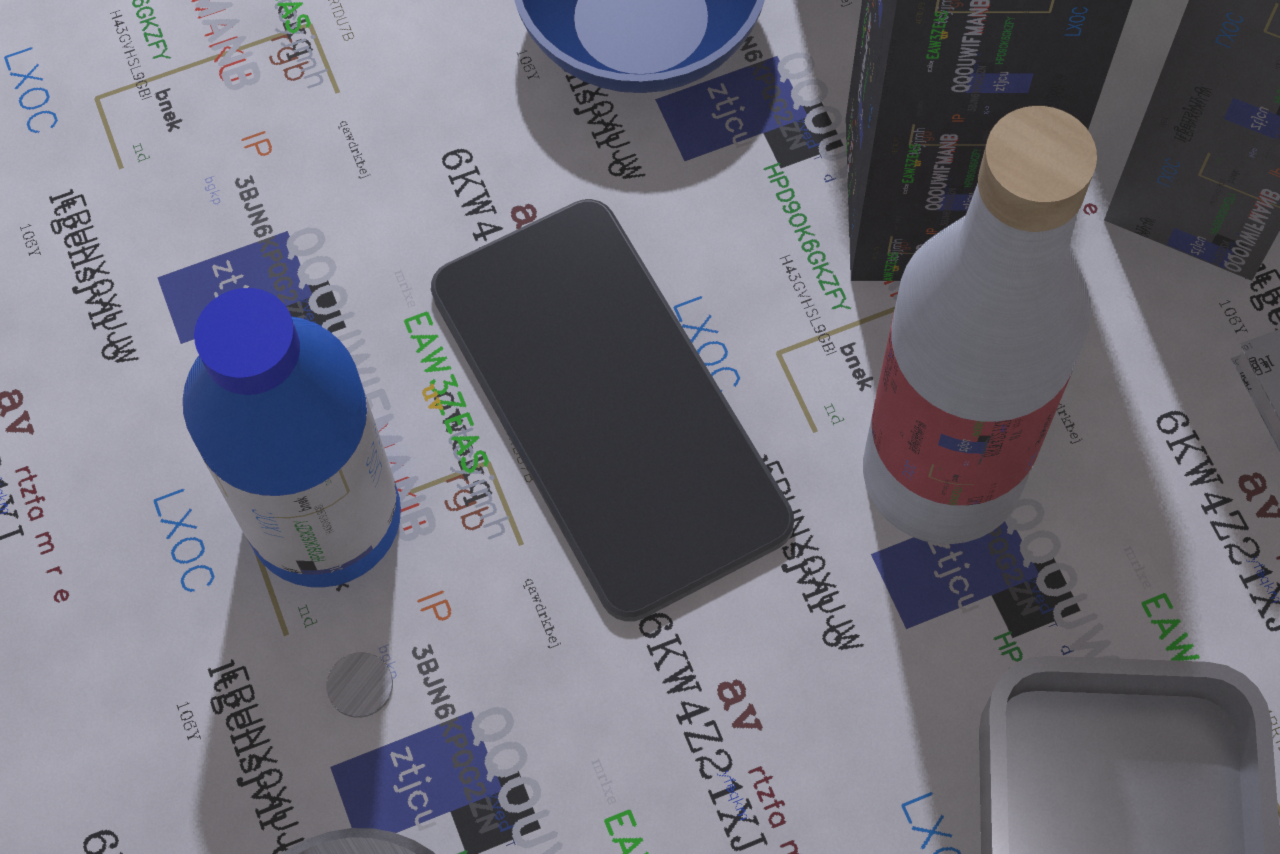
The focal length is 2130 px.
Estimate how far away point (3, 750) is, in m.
0.755
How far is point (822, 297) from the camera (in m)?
0.819
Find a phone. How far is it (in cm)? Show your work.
Position in the image: (611, 410)
Opposite edges: (520, 457), (700, 357)
Size in pixels = √((700 − 520)² + (457 − 357)²) = 206 px
Physical size ≈ 7.8 cm
Depth = focal length × physical size / size in pixels = 2130 × 7.8 / 206 = 80.7 cm
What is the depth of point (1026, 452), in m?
0.712
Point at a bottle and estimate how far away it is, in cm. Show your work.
Position in the image: (984, 338)
Opposite edges: (899, 288), (1076, 360)
Size in pixels = √((1076 − 899)² + (360 − 288)²) = 191 px
Physical size ≈ 5.8 cm
Depth = focal length × physical size / size in pixels = 2130 × 5.8 / 191 = 64.7 cm
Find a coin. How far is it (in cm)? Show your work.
Position in the image: (359, 685)
Opposite edges: (336, 708), (383, 661)
Size in pixels = √((383 − 336)² + (708 − 661)²) = 66 px
Physical size ≈ 2.4 cm
Depth = focal length × physical size / size in pixels = 2130 × 2.4 / 66 = 77.5 cm
